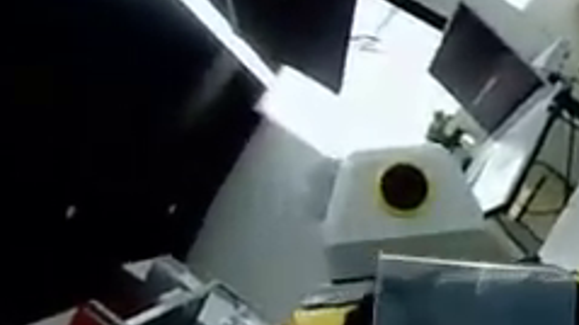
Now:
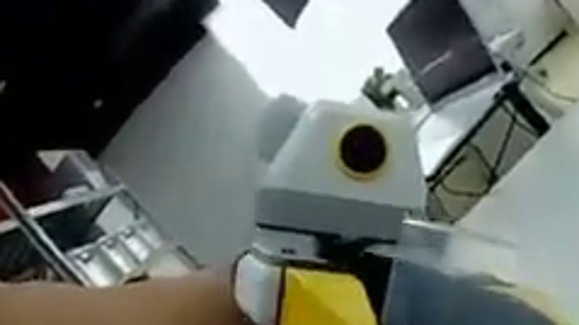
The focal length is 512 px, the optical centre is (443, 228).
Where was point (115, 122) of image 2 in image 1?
[194, 222]
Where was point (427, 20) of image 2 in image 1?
[462, 52]
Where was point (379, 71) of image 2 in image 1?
[439, 115]
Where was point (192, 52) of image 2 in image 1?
[252, 139]
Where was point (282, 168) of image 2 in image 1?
[334, 224]
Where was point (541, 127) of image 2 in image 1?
out of view
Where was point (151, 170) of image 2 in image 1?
[240, 261]
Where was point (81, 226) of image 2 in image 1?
out of view
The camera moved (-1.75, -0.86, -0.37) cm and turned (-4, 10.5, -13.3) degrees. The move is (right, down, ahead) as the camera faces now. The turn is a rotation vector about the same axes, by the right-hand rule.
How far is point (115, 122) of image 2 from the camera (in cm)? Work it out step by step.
Same point in image 1: (194, 222)
Lens distortion: too large to triangulate
Depth ≈ 404.2 cm
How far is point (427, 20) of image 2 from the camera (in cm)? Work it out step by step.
Same point in image 1: (462, 52)
Lens distortion: too large to triangulate
Depth ≈ 98.4 cm
